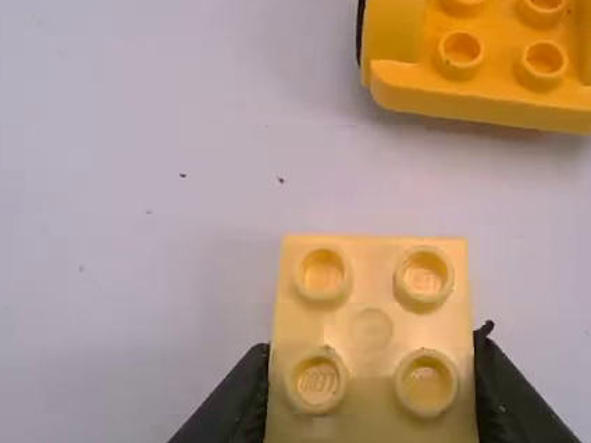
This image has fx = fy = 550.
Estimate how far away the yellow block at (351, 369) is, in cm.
8.7
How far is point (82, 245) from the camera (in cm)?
11.3
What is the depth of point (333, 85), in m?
0.131
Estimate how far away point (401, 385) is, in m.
0.082
